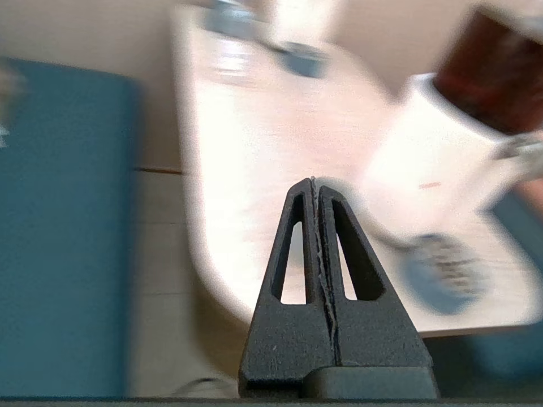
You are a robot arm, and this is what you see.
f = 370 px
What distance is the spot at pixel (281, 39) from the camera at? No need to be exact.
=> 115 cm.
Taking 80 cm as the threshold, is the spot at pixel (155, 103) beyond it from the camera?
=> Yep.
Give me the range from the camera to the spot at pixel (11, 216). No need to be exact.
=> 78 cm or so.
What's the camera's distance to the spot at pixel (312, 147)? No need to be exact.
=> 80 cm from the camera.
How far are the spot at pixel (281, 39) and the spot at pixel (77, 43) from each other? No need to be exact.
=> Looks like 71 cm.
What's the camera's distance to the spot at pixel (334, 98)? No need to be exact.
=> It's roughly 103 cm from the lens.
